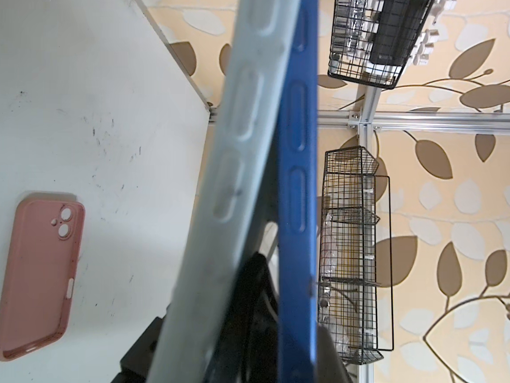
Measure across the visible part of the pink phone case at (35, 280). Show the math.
True size ≈ 7.6 cm
Endpoints: (5, 275), (72, 287)
Apparent size = √((72 − 5)² + (287 − 275)²) = 68 px
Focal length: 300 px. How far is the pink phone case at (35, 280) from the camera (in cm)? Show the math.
Depth = focal length × true size ÷ apparent size = 300 × 7.6 ÷ 68 = 33.5 cm
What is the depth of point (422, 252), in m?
0.682
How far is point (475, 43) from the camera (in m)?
0.546
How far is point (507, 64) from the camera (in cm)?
58.9
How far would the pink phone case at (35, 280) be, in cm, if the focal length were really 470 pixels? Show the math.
Depth = focal length × true size ÷ apparent size = 470 × 7.6 ÷ 68 = 52.5 cm
